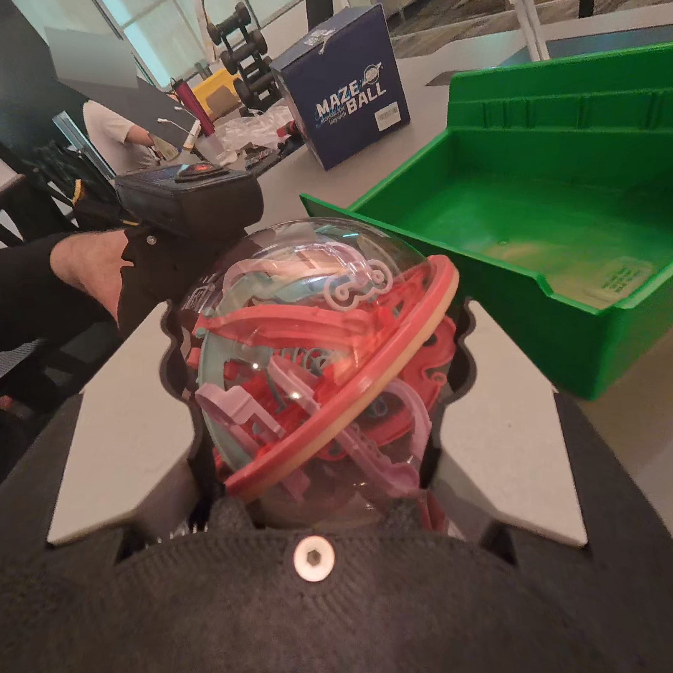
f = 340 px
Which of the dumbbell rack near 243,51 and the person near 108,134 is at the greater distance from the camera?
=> The person
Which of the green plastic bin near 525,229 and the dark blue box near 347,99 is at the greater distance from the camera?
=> The dark blue box
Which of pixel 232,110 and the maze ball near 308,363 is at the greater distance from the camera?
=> Pixel 232,110
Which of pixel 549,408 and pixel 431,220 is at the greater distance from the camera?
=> Pixel 431,220
